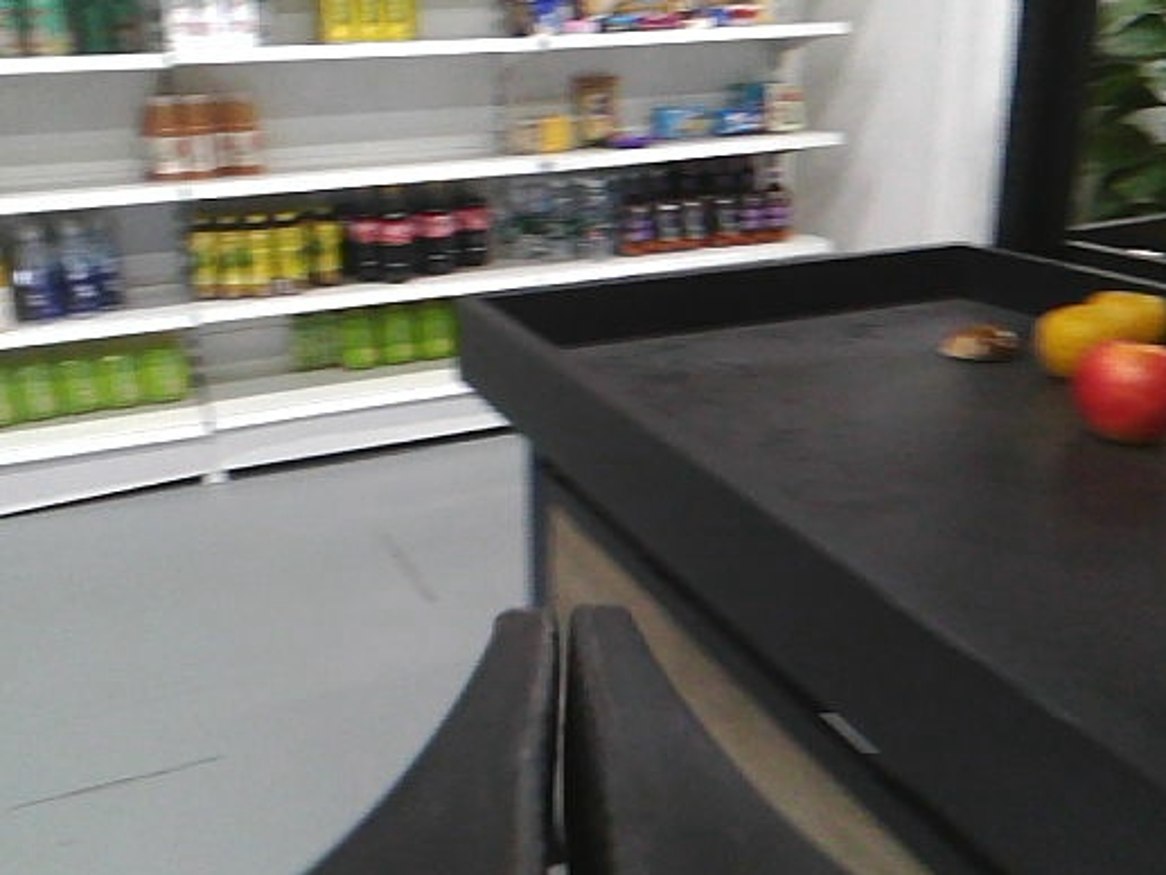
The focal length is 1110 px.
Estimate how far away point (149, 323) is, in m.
2.64
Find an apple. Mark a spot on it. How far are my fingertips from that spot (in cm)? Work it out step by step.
Where the fingertips would meet: pixel (558, 693), depth ≈ 12.0 cm
Apple: pixel (1133, 389), depth ≈ 93.3 cm
Ahead = object depth - fingertip depth = 93.3 - 12.0 = 81.3 cm
Right of the fingertips ≈ 47.7 cm
Down from the fingertips ≈ -5.2 cm
Total distance = √(ahead² + right² + down²) = √(81.3² + 47.7² + (-5.2)²) = 94.4 cm
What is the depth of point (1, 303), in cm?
251.8
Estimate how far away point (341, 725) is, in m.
1.75
